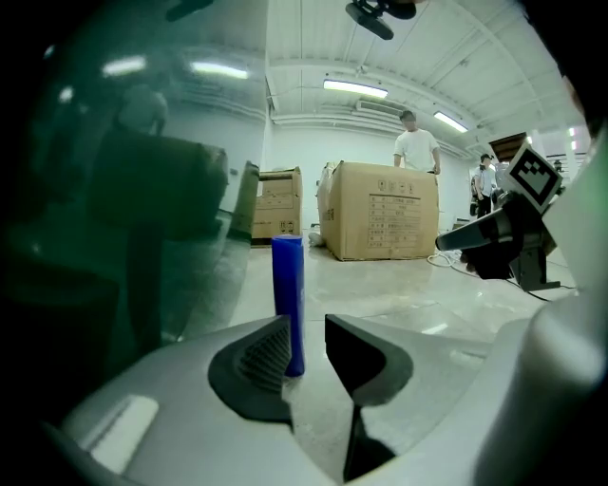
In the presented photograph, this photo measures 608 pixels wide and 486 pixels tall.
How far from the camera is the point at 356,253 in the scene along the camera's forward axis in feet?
2.040

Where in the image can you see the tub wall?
(115,198)

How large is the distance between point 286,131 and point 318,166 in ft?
3.859

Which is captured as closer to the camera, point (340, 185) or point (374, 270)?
point (374, 270)

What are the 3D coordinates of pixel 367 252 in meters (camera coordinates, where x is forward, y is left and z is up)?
(0.619, -0.277, -0.037)

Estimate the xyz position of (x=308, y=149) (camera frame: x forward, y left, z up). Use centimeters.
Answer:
(295.3, -5.7, 217.5)

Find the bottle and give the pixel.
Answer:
(287, 299)

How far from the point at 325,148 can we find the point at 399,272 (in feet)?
11.187

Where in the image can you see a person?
[417,147]

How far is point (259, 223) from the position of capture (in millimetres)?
938

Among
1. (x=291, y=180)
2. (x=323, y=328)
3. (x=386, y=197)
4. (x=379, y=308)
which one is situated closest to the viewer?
(x=323, y=328)

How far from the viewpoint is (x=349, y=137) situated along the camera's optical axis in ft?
9.575

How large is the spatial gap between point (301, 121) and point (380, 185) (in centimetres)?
323.5

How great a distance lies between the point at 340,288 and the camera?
38.8cm

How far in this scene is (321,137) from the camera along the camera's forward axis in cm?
291.4

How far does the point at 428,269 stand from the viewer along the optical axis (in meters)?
0.481

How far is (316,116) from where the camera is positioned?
2467 millimetres

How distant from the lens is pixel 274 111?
95.83 inches

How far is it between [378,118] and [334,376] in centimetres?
405.2
